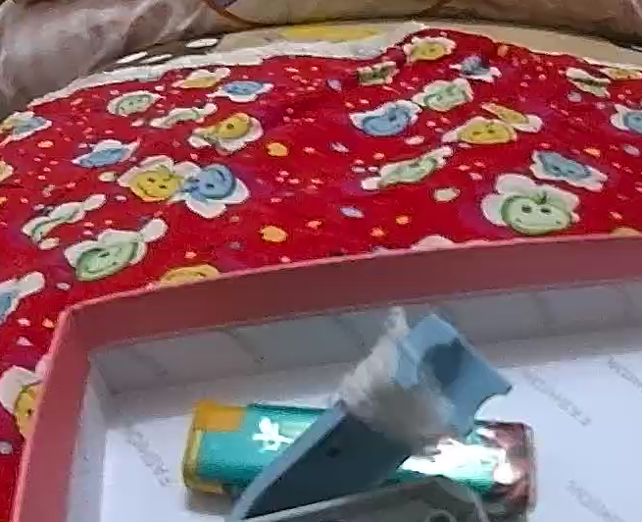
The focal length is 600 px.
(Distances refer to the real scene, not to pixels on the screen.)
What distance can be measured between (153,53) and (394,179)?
1.353ft

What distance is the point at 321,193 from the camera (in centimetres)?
24.3

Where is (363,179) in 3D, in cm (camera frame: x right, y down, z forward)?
(1.8, -3.5, 25.6)

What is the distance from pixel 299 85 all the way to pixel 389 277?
248 millimetres

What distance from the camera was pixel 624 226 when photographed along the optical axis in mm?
204

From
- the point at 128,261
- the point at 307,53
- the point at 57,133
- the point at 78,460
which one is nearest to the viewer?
the point at 78,460

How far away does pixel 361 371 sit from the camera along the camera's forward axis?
0.325 feet

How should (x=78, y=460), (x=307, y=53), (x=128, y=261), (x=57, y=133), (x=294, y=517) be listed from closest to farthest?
(x=294, y=517) → (x=78, y=460) → (x=128, y=261) → (x=57, y=133) → (x=307, y=53)

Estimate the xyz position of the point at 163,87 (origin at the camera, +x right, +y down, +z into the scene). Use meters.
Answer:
(-0.108, -0.124, 0.399)

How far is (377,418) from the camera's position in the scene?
98 millimetres

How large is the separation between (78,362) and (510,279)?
109 millimetres

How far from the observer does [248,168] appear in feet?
0.884

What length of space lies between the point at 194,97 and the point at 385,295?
0.266 metres

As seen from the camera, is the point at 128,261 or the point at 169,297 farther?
the point at 128,261

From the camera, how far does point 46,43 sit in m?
0.585

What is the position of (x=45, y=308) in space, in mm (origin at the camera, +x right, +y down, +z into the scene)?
(-92, 12, 186)

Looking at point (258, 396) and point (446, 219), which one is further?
point (446, 219)

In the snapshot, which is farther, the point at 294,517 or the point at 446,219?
the point at 446,219

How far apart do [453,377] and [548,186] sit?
15.3 cm

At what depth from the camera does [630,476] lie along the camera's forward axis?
0.409 ft

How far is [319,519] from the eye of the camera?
10.5cm

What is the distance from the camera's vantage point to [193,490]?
0.126 meters

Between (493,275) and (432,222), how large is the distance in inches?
2.74
